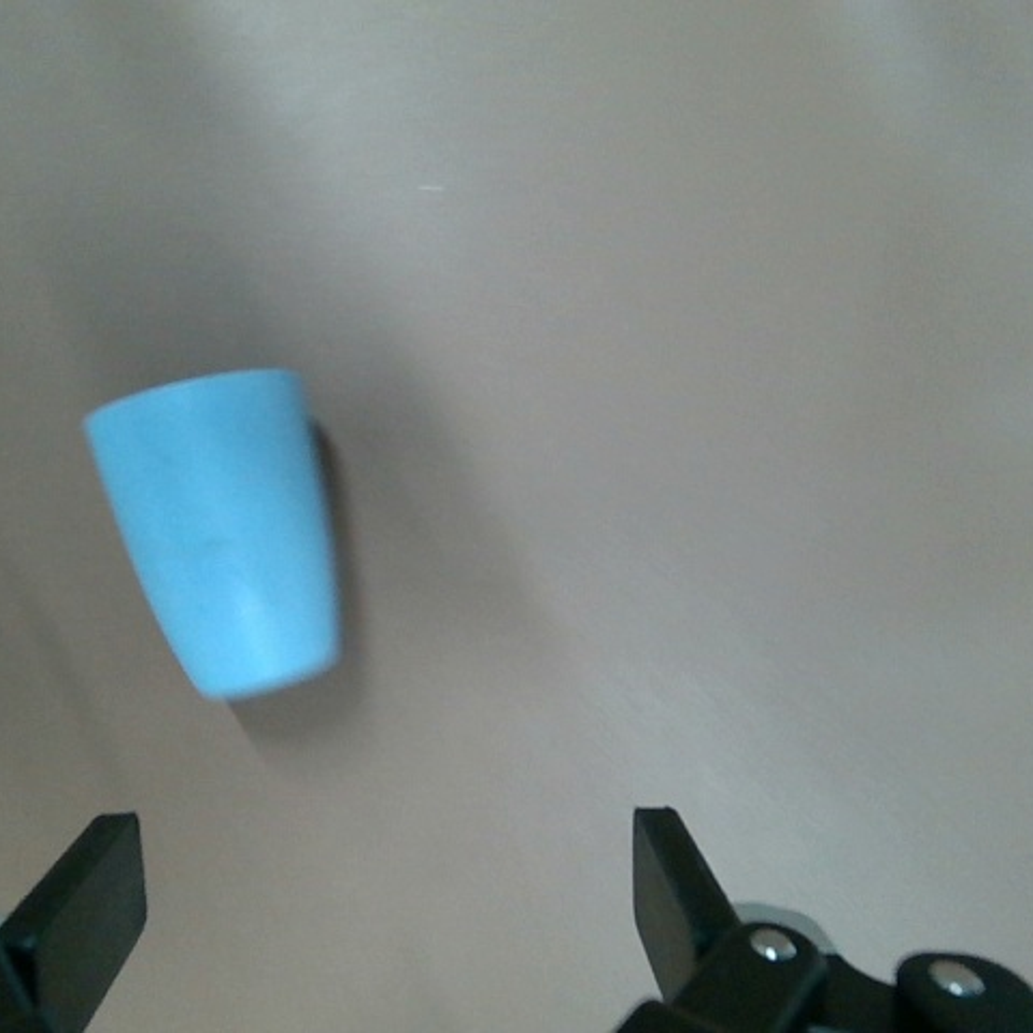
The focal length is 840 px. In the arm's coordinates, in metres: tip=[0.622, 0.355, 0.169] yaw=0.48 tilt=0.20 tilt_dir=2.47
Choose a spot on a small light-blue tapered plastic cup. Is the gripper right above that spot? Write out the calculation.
Small light-blue tapered plastic cup: at (207, 461)
Where the gripper would land: (447, 699)
Offset right in the image ≈ -0.071 m
Offset up in the image ≈ 0.085 m
Image right, in the arm's axes = (cos(yaw), sin(yaw)) = (cos(0.48), sin(0.48)) = (0.887, 0.462)
Image up, in the arm's axes = (-sin(yaw), cos(yaw)) = (-0.462, 0.887)
Move = offset right * image right + offset up * image up = -0.071 * (0.887, 0.462) + 0.085 * (-0.462, 0.887) = (-0.102, 0.043) m
New position = tip + move = (0.622, 0.355) + (-0.102, 0.043) = (0.520, 0.398) m
Length of the move = sqrt((-0.102)^2 + 0.043^2) = 0.111 m
Lined up (within 0.02 m)? 0.111 >= 0.02, so no
